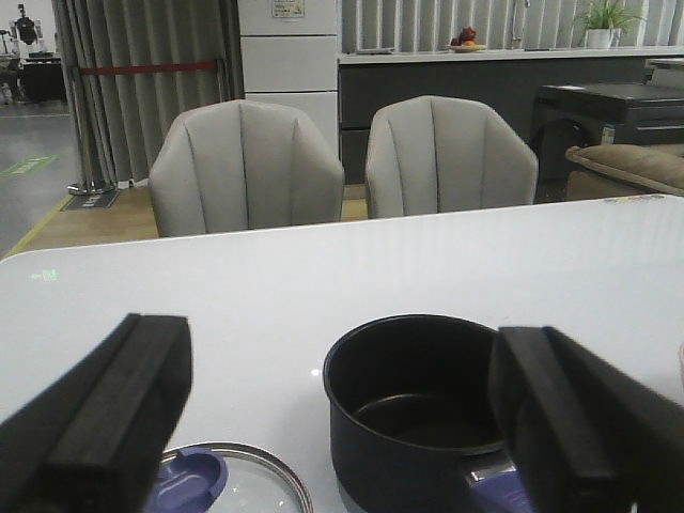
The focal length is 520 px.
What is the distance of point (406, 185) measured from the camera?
147.3cm

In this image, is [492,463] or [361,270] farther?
[361,270]

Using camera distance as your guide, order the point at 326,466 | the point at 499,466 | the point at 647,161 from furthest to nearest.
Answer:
1. the point at 647,161
2. the point at 326,466
3. the point at 499,466

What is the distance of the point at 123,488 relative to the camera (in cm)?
7.6

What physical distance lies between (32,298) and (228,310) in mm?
274

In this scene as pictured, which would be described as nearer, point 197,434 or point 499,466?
point 499,466

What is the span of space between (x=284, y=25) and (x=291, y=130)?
2134 millimetres

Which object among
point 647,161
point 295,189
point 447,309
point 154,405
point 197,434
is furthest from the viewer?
point 647,161

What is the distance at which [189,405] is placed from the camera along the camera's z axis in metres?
0.507

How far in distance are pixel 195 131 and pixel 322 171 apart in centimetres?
34.6

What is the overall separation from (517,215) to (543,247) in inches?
6.41

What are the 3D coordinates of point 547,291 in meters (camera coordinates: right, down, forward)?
(0.281, 0.080, 0.723)

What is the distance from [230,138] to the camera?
1.415 m

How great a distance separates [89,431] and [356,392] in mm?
430

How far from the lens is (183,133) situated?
4.434 ft

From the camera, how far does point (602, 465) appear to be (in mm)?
74

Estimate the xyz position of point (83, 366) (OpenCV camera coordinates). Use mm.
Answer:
(-43, 22, 89)

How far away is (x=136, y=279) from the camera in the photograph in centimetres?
76.5

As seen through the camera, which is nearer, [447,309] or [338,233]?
[447,309]

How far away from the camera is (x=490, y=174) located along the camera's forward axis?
58.50 inches

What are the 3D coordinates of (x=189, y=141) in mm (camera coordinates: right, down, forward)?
(-396, -236, 1360)

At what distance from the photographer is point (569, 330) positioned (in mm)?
629

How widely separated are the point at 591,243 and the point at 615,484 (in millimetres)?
897
